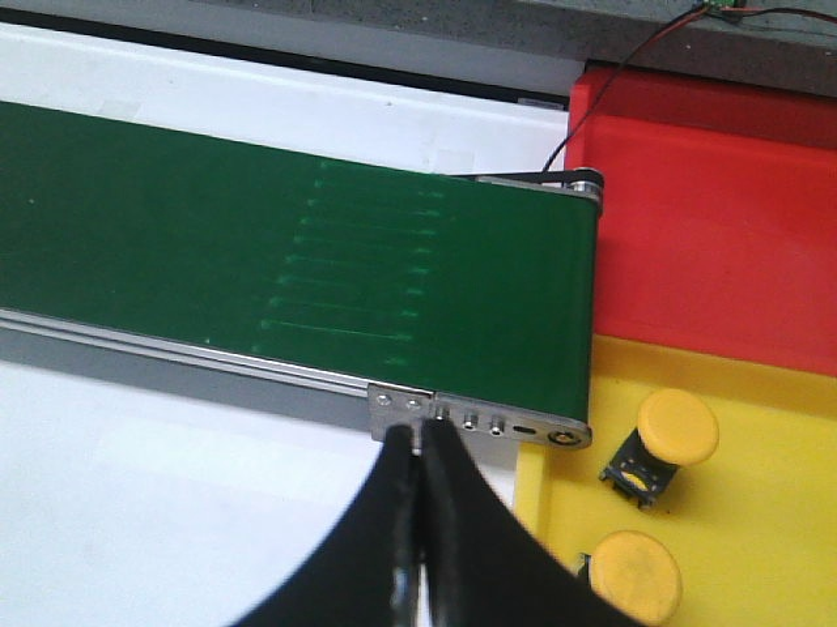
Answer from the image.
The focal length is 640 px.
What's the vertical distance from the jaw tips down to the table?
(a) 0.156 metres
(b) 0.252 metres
b
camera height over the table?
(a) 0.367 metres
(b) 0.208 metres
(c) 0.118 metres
a
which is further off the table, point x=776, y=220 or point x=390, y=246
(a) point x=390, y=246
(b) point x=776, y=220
a
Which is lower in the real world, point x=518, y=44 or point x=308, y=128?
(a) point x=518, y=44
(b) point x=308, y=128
b
